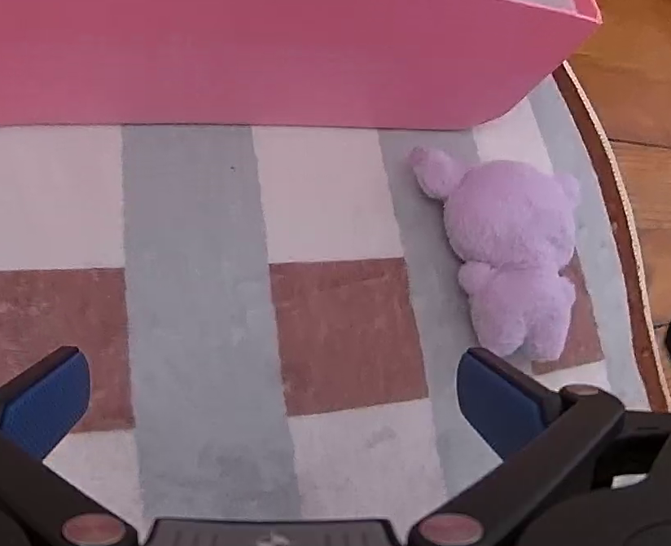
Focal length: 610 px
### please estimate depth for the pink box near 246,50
roughly 9.0 in

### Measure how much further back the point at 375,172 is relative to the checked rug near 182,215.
roughly 1.8 in

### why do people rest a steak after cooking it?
resting it helps the meat keep its juices when you cut it.

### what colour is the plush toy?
the plush toy is light purple.

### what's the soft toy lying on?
it's lying on a checked rug.

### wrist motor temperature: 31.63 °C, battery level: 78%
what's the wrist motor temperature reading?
the wrist motor temperature is 31.63 °C.

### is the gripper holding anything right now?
no, it's empty

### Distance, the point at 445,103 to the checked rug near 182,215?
roughly 5.7 in

